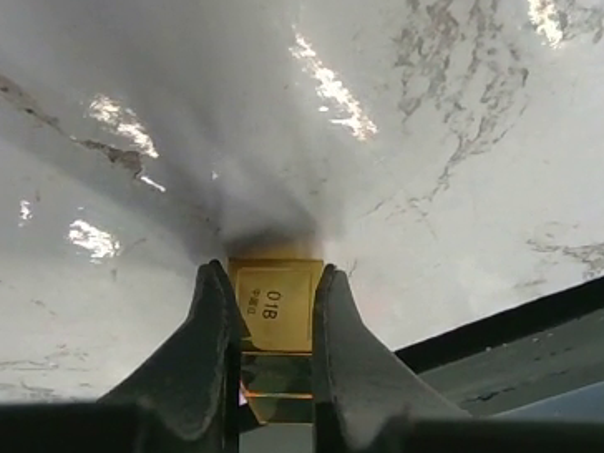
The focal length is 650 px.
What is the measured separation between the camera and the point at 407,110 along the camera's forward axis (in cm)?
11.8

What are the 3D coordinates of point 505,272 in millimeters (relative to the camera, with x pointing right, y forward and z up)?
(62, 200, -14)

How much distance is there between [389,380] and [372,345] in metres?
0.014

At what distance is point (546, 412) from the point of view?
0.035 meters

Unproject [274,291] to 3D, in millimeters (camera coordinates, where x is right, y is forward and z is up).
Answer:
(-6, 138, -13)

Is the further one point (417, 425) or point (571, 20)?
point (571, 20)

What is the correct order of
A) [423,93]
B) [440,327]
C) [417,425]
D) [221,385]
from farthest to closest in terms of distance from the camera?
[440,327] → [423,93] → [221,385] → [417,425]

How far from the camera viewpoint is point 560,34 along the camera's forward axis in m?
0.108

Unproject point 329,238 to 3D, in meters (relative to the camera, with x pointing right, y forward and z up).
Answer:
(0.006, 0.156, -0.003)

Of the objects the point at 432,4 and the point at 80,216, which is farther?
the point at 80,216

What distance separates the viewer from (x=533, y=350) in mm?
275

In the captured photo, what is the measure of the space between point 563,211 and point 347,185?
0.220 ft

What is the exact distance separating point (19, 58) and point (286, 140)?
0.156 feet

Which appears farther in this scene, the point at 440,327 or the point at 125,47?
the point at 440,327

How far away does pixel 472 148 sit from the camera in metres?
0.134

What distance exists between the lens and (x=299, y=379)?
137 millimetres

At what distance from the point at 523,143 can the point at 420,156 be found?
0.075 feet

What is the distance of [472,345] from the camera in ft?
0.868

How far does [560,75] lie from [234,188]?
2.54 inches

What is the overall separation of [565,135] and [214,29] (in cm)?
8.2

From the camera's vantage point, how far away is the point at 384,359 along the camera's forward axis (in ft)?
0.308

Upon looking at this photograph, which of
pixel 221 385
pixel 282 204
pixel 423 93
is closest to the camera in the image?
pixel 221 385

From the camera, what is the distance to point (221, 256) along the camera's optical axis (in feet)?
0.499
